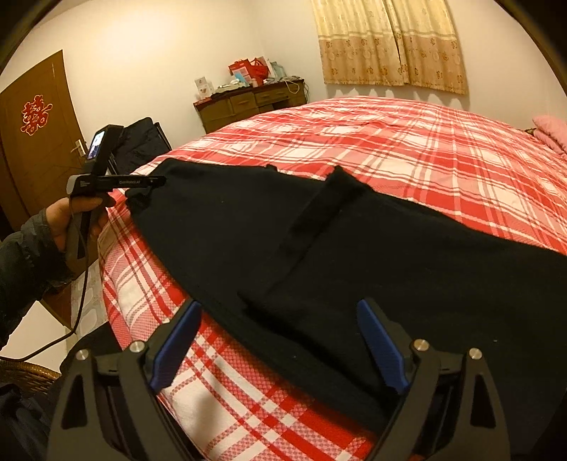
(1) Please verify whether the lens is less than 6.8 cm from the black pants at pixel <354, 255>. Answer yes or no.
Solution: no
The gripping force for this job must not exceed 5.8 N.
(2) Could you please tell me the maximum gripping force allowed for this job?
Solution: 5.8 N
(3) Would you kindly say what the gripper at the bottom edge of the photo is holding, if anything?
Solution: Its jaws are open and it doesn't appear to be holding anything.
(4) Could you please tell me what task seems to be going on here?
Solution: Folding a black garment
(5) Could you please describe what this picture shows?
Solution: A black garment, which looks like pants, lies on a red and white plaid bed while a person's hand holds a gripper device at its far end, with a wooden dresser and curtains in the background.
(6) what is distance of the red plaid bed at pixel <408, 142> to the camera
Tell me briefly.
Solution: About 30.4 cm.
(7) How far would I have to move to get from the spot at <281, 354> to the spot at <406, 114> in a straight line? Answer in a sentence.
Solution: I'd say 74.6 cm.
